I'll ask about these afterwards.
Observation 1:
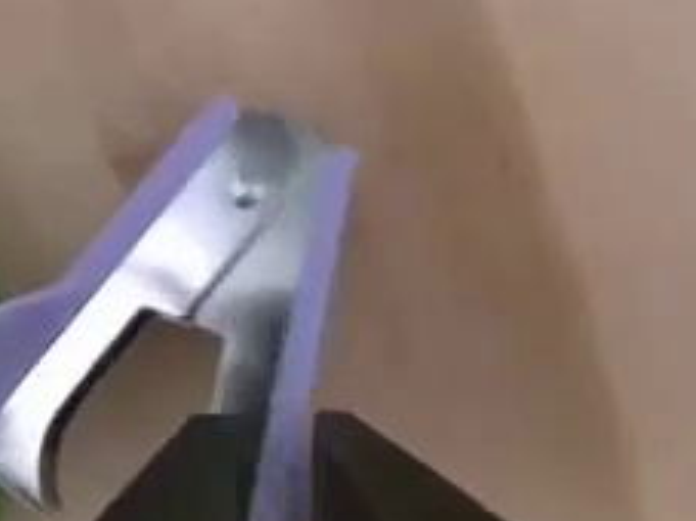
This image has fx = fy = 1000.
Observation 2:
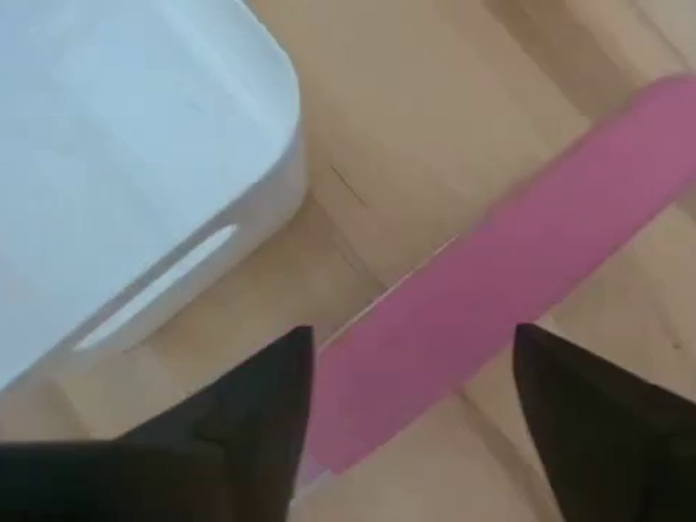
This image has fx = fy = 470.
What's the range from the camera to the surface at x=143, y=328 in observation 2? Maybe 17.6cm.
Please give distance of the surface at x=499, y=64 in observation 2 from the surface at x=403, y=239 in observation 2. I get 8.6cm.
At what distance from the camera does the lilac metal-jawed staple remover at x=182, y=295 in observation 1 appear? Depth: 11.4cm.
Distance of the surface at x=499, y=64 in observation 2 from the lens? Somewhere near 19.7cm.
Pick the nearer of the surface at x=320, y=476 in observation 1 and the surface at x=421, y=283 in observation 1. Looks like the surface at x=320, y=476 in observation 1.
